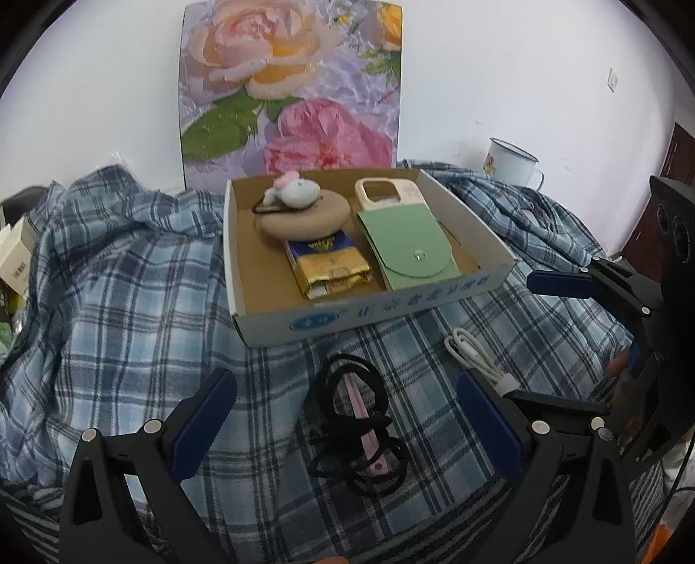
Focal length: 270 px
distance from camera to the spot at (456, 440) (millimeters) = 140
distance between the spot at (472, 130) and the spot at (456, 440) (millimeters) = 556
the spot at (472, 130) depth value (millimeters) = 436
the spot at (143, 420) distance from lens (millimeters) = 120
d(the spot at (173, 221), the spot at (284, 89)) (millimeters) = 208
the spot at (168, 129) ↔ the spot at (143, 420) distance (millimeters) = 367
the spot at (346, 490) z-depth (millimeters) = 116
